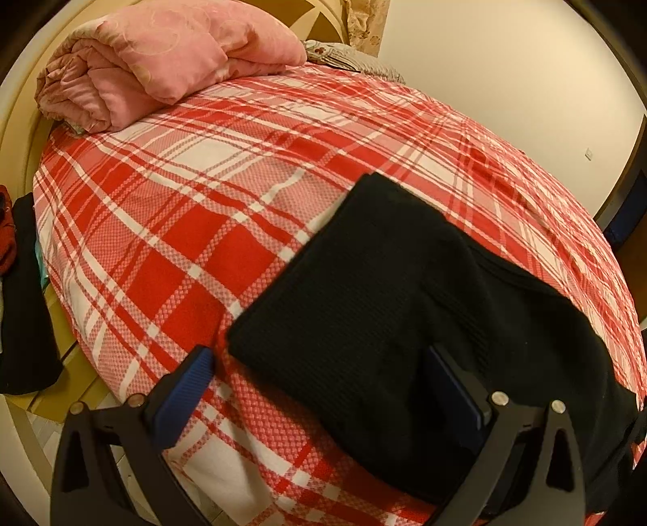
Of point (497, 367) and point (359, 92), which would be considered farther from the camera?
point (359, 92)

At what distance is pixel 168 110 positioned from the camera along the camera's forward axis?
0.230m

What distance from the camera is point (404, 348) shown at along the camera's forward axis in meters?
0.099

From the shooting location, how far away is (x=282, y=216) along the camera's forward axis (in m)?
0.142

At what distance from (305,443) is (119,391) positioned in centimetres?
10.5

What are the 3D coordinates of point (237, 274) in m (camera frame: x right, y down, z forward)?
(-0.040, -0.001, 0.121)

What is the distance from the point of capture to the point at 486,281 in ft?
0.387

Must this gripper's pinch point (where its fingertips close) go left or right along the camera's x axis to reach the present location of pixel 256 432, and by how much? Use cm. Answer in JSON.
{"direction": "left", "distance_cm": 2.3}

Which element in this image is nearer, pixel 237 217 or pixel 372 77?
pixel 237 217

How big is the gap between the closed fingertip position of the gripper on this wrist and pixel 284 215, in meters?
0.074

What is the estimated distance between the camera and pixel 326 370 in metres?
0.089

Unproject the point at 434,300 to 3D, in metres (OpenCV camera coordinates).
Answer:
(0.057, 0.012, 0.109)

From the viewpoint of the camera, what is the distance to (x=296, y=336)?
9.4 centimetres

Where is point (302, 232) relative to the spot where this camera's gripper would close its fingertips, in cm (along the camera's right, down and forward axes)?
(-0.7, -5.9, 0.7)

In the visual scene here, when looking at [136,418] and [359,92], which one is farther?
[359,92]

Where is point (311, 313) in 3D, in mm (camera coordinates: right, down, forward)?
(-2, 15, 99)

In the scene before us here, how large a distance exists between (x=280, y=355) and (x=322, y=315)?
0.077ft

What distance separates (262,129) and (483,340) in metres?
0.245

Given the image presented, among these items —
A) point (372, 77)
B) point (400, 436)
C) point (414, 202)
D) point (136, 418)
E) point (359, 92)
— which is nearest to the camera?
point (136, 418)

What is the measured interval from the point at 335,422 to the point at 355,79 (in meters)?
0.781

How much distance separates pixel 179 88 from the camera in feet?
0.695

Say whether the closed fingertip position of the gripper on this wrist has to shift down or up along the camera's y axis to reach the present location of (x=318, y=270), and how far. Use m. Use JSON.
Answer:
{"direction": "up", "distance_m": 0.037}

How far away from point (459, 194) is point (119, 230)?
297 millimetres

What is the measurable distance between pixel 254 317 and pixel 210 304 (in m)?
0.032

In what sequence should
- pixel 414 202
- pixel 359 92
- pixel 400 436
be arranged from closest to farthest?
pixel 400 436 < pixel 414 202 < pixel 359 92

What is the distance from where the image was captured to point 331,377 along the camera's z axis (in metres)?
0.088

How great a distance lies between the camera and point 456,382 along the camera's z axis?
7.5 centimetres
